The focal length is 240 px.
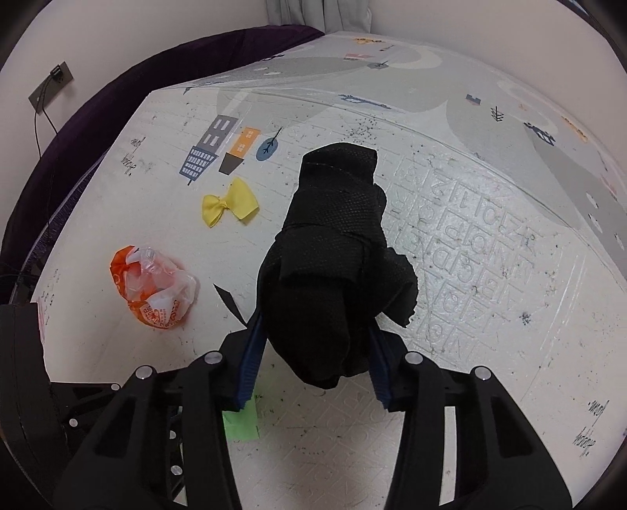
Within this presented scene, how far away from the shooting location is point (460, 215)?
7.82 inches

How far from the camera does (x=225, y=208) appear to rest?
0.812 feet

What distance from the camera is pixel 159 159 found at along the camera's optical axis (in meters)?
0.33

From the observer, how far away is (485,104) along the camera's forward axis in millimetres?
328

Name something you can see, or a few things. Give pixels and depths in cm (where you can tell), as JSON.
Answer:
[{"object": "dark purple cushion", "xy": [98, 110]}, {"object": "green cloth", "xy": [241, 426], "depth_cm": 14.8}]

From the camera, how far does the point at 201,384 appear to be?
0.06m

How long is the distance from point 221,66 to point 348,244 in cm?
72.1

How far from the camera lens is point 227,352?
8.4cm

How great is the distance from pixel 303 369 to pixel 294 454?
4.22 inches

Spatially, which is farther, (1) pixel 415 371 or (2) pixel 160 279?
(2) pixel 160 279

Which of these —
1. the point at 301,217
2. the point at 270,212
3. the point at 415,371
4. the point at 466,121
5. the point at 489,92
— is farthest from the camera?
the point at 489,92

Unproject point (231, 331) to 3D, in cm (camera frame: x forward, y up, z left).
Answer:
(19.3, -6.9, 7.1)

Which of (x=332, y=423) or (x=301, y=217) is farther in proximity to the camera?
(x=332, y=423)

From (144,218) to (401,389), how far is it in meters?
0.35

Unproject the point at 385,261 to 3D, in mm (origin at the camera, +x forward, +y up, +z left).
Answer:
(100, -4, -31)

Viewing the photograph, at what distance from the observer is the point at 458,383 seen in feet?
0.22

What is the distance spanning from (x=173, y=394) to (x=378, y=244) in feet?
0.33

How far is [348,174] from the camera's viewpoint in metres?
0.12
